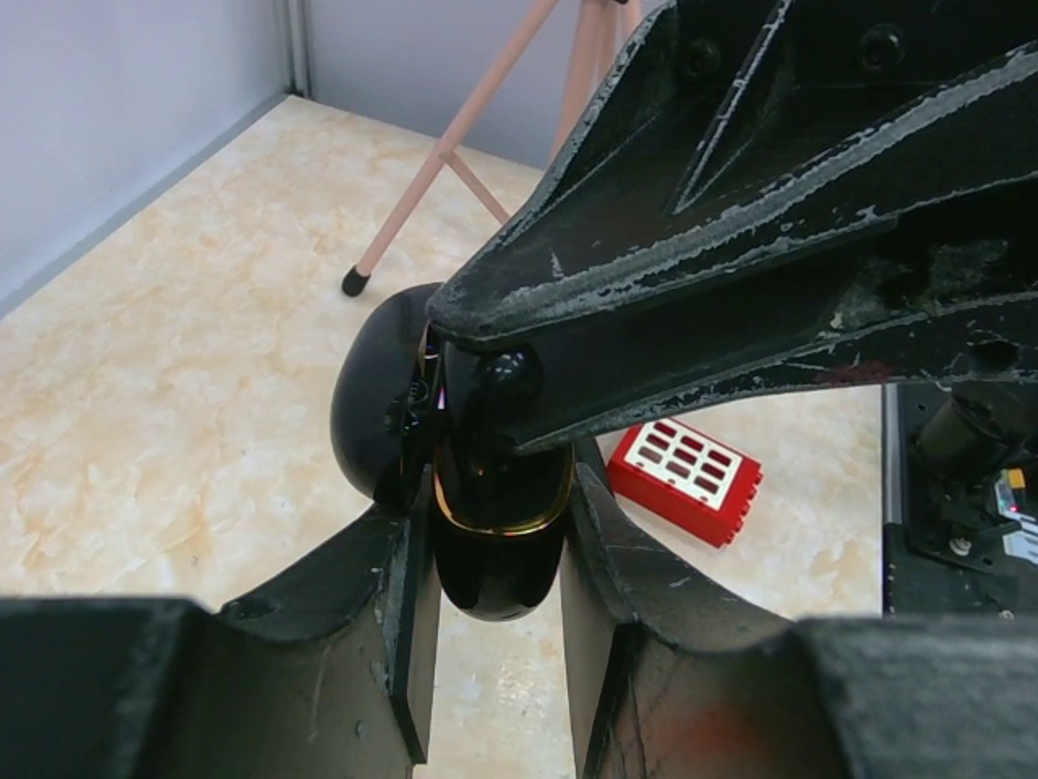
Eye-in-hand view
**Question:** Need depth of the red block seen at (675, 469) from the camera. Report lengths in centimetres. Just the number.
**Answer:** 49.9

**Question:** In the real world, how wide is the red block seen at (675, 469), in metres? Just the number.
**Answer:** 0.068

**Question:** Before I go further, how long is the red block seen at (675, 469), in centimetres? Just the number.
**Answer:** 9.9

